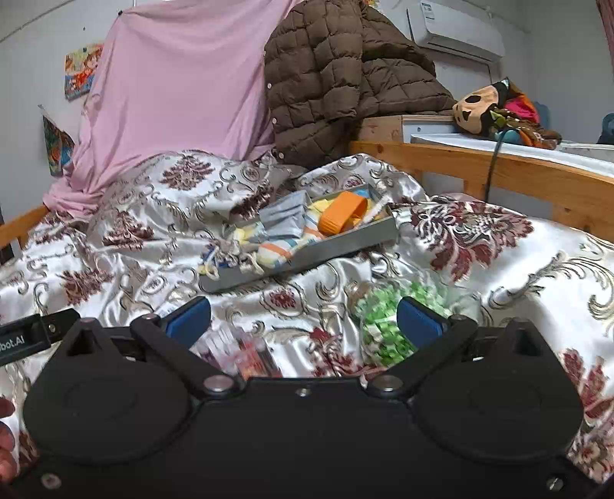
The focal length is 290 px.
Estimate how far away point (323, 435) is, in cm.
4.3
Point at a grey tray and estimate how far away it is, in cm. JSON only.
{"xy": [307, 258], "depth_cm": 46.6}
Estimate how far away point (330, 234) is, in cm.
46.3
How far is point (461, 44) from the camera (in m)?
1.269
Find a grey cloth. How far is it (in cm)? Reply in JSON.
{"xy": [286, 215], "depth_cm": 47.6}
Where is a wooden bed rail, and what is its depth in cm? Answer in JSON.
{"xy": [499, 176], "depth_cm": 38.5}
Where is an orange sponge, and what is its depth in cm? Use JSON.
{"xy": [343, 215], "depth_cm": 46.1}
